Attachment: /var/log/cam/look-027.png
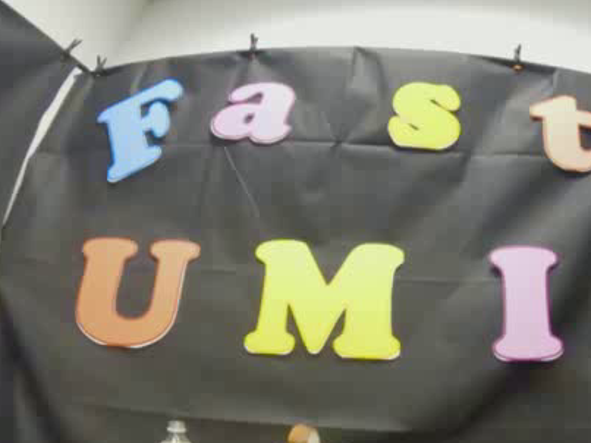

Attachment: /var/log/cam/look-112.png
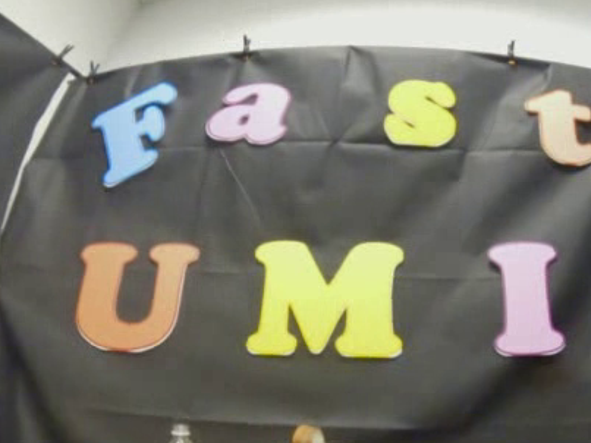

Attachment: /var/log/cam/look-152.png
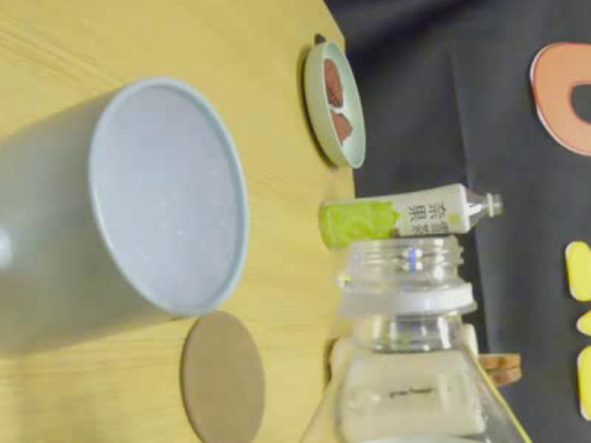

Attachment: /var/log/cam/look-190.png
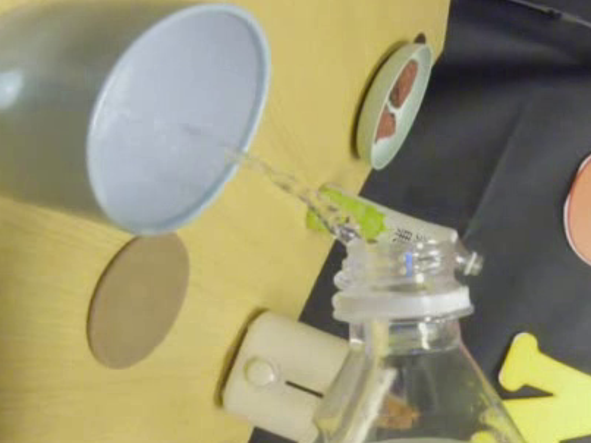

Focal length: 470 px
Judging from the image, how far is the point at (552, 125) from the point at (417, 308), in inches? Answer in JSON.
{"answer_in": 32.6}

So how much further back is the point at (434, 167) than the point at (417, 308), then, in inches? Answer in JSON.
{"answer_in": 26.8}

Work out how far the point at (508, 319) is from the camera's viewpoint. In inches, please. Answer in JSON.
{"answer_in": 27.6}

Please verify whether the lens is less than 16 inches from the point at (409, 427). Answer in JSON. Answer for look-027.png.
{"answer": false}

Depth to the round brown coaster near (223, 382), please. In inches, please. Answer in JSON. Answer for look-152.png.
{"answer_in": 11.5}

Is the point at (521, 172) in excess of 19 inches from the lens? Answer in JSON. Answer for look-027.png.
{"answer": true}

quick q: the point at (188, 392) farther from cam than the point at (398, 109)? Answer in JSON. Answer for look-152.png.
{"answer": false}

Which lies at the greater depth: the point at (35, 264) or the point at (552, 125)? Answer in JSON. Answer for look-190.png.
{"answer": "point at (552, 125)"}

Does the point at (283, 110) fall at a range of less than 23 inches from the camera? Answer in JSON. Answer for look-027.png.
{"answer": false}

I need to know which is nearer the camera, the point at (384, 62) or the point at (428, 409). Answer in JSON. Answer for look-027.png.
{"answer": "point at (428, 409)"}

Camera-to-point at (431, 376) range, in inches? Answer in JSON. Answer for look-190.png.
{"answer_in": 3.9}

